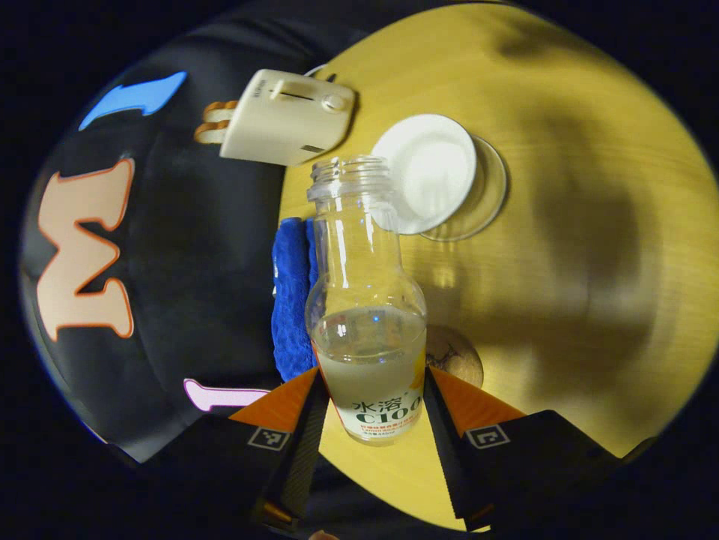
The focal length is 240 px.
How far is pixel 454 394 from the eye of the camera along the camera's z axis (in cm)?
9.4

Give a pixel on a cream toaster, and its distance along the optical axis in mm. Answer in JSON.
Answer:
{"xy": [286, 127], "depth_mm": 225}

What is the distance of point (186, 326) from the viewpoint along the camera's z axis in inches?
14.59

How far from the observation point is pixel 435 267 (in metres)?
0.18

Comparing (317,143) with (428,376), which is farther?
(317,143)

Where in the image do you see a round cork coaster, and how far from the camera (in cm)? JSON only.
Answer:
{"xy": [459, 356], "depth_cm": 15.6}

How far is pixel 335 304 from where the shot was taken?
0.09 meters

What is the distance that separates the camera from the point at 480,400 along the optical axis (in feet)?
0.27

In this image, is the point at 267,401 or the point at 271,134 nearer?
the point at 267,401

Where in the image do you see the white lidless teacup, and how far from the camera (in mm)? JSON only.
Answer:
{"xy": [430, 172], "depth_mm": 146}

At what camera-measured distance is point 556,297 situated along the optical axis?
106mm

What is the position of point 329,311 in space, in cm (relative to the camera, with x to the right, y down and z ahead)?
(-1.2, 1.9, 9.4)

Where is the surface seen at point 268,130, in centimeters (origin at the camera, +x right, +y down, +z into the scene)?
(-11.0, -18.4, 22.1)

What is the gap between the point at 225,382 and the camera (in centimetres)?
41.9

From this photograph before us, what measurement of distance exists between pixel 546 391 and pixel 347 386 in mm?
131

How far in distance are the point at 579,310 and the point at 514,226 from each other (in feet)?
0.24

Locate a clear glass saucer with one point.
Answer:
[487,202]

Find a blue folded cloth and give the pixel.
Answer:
(290,299)

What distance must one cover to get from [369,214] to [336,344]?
0.194ft

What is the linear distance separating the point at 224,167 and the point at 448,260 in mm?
460

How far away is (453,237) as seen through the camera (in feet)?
0.52

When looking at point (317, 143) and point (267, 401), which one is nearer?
point (267, 401)

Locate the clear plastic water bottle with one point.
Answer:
(365, 299)
